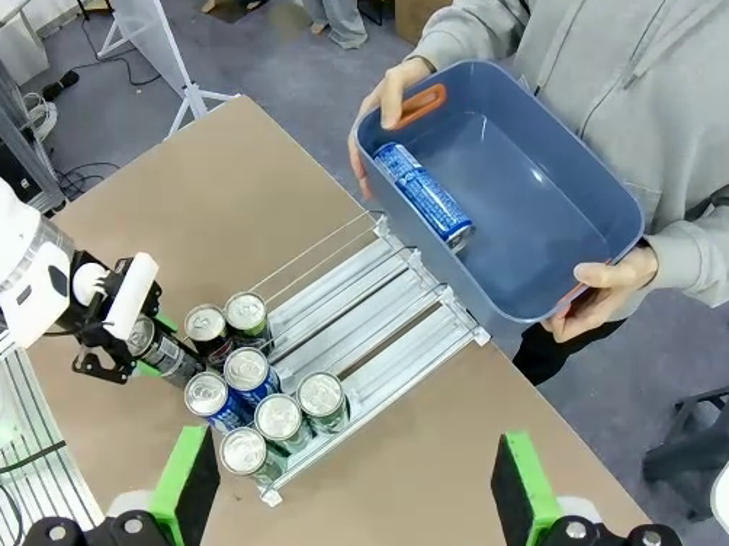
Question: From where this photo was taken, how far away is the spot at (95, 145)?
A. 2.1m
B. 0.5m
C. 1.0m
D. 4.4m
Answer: A

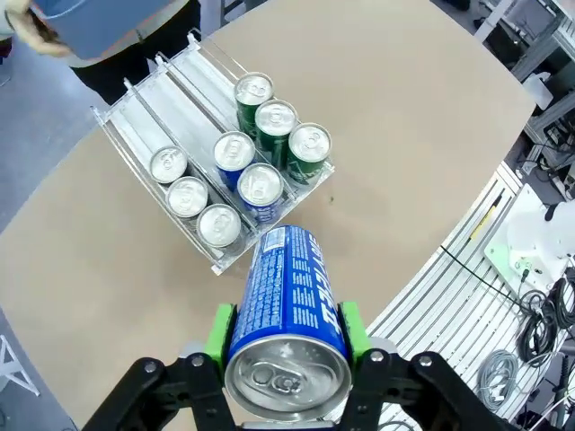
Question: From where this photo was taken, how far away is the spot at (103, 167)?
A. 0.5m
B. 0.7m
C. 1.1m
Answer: A

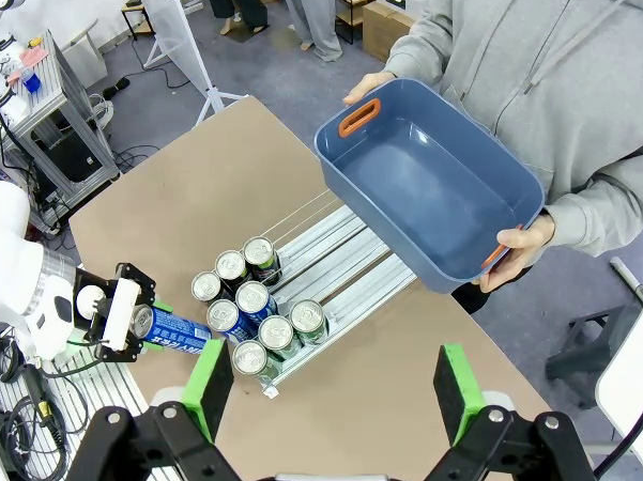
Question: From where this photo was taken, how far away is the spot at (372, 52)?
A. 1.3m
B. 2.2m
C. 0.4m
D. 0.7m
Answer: B

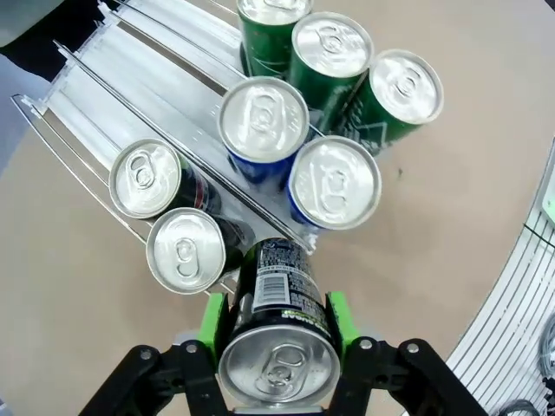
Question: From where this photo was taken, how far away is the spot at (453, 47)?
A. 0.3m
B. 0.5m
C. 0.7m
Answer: A

